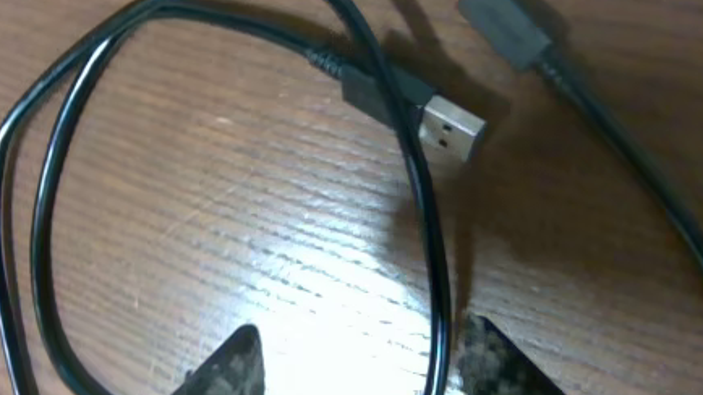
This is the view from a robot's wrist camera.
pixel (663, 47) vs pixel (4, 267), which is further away Pixel (4, 267).
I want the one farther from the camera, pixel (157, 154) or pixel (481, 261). Pixel (157, 154).
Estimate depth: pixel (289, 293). Roughly 0.140 m.
